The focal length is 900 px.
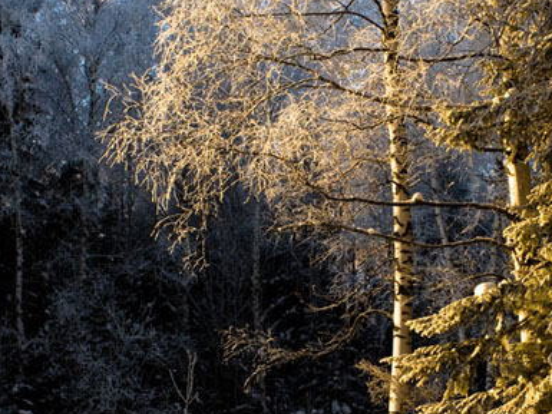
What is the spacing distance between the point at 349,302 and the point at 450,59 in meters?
2.73

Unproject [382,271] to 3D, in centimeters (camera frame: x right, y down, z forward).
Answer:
(101, 61, 847)

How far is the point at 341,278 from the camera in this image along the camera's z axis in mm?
14635

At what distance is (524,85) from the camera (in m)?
5.54

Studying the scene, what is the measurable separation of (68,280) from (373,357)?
670cm

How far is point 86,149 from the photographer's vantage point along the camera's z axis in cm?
2019

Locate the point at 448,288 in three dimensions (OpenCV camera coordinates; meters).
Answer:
(1.68, 0.79, 8.60)

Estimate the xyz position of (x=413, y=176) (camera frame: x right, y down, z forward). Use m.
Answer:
(1.37, -0.30, 8.88)

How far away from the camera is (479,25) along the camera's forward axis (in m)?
6.25

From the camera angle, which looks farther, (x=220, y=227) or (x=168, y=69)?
(x=220, y=227)

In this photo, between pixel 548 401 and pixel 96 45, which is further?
pixel 96 45

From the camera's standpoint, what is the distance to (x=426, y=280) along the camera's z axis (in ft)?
27.7

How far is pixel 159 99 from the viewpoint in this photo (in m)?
8.25

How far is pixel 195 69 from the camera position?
8.38 metres

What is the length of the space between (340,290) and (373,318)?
4.68 metres

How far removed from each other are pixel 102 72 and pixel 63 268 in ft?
15.6

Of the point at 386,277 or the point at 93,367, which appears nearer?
the point at 386,277

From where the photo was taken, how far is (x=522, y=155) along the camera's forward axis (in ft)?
21.9

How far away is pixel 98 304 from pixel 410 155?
11.7 m

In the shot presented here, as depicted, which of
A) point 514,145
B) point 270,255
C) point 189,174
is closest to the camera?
point 514,145

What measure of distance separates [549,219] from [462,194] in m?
14.6

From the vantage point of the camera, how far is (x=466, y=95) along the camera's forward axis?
25.1 ft

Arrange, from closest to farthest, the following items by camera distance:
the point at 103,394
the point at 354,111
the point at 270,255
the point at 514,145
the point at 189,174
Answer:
1. the point at 514,145
2. the point at 354,111
3. the point at 189,174
4. the point at 103,394
5. the point at 270,255
